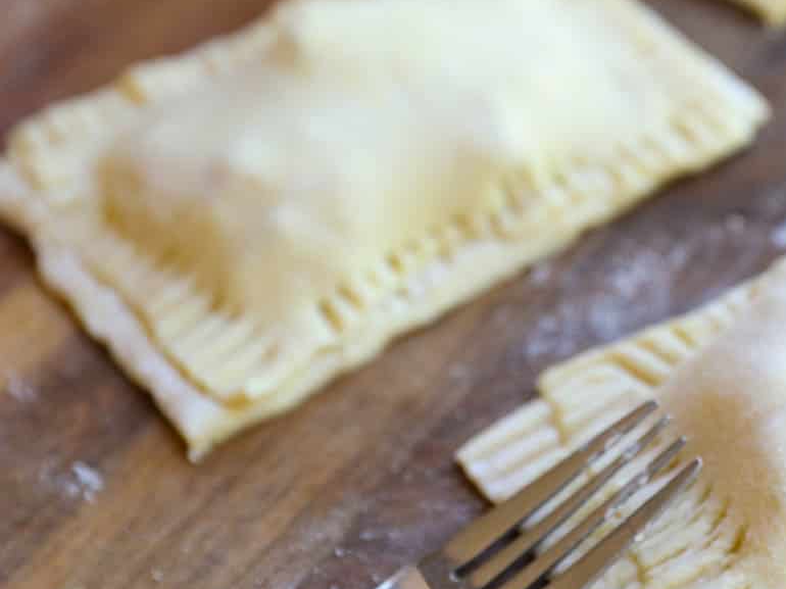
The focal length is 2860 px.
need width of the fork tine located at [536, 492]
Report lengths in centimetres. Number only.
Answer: 0.4
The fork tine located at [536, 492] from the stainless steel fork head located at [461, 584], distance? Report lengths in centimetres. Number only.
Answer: 1.9
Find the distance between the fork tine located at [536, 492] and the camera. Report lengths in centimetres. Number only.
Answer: 46.5
